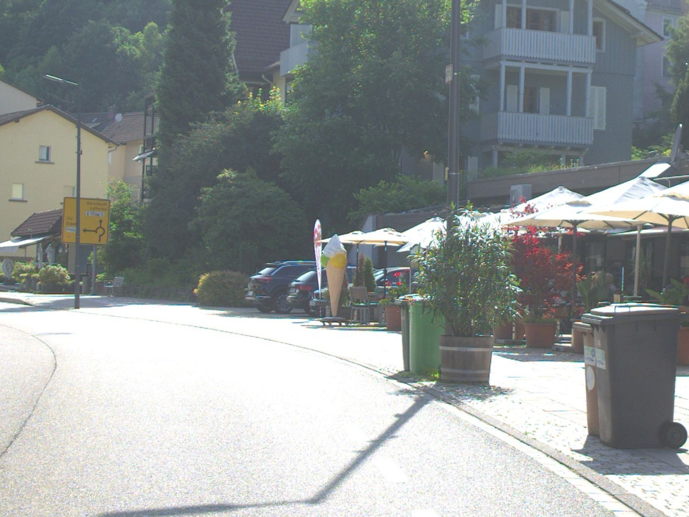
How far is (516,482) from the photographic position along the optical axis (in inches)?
386

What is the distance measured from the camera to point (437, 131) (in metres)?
56.2

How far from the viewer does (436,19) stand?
57058mm

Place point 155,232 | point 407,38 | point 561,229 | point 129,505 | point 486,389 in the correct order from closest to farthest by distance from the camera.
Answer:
point 129,505, point 486,389, point 561,229, point 407,38, point 155,232

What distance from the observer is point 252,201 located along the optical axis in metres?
56.2

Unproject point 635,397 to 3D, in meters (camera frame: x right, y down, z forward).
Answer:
(2.12, 1.00, 11.25)

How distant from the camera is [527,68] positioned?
202ft

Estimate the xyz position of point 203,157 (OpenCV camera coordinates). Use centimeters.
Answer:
(-551, -390, 6067)

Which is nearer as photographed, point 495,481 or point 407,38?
point 495,481

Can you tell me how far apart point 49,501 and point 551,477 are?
3236mm

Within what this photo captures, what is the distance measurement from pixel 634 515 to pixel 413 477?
1.90 metres

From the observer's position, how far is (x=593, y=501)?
920 cm

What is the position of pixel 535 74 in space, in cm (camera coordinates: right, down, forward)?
(741, -709, 5998)

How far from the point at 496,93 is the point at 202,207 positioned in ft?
40.7

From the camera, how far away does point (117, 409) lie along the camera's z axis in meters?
14.3

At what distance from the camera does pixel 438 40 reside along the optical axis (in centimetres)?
5549

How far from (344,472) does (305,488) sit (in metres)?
0.69

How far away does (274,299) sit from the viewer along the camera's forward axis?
4607cm

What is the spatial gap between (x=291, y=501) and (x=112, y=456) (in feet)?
7.54

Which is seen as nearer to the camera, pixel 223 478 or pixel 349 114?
pixel 223 478

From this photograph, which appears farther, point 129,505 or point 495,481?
point 495,481

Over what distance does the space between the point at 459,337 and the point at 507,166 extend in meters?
34.5

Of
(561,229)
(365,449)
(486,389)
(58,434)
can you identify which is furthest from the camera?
(561,229)
